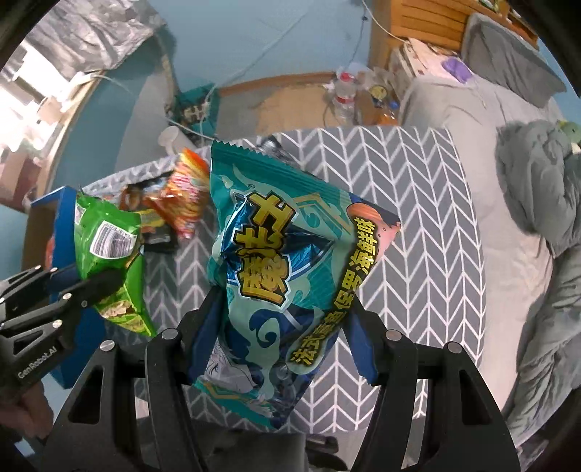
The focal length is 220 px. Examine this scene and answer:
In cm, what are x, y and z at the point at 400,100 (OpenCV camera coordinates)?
(51.3, -58.1, 72.7)

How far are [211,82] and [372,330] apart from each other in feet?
4.815

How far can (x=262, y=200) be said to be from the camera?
91 millimetres

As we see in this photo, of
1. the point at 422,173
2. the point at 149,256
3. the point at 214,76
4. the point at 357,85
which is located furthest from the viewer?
the point at 214,76

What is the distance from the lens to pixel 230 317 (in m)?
0.095

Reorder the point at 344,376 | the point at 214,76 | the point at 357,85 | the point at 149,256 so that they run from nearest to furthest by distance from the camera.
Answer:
1. the point at 344,376
2. the point at 149,256
3. the point at 357,85
4. the point at 214,76

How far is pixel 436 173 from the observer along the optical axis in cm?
23.2

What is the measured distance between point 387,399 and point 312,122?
3.946 feet

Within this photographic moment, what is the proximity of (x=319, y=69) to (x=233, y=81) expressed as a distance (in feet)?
1.721

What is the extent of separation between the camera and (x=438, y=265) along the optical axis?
21.2cm

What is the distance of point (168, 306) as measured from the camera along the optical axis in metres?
0.254

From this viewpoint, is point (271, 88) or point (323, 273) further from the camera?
point (271, 88)

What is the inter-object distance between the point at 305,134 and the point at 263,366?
0.265 metres

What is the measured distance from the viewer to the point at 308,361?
0.103 meters

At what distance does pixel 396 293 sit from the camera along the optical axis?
0.215m

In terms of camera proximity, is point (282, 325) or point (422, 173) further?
point (422, 173)

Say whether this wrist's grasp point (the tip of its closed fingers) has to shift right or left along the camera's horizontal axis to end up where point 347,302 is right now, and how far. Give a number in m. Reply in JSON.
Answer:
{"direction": "right", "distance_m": 0.030}

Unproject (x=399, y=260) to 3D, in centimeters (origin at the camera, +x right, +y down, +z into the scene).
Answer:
(13.2, 2.8, 22.2)

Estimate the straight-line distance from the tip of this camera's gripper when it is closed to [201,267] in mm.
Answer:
161

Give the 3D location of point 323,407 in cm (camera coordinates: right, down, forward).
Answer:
(5.0, 20.3, 20.0)

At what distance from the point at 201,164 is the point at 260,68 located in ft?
3.855

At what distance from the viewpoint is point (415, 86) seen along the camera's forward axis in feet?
1.847

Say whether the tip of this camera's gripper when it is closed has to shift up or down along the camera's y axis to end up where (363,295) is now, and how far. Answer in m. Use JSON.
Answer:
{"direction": "down", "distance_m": 0.028}

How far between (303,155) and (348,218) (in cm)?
18.8

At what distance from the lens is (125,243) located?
0.403 ft

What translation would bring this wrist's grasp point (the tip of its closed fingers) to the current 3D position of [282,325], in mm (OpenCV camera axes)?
(-1, 4, -35)

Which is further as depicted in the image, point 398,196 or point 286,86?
point 286,86
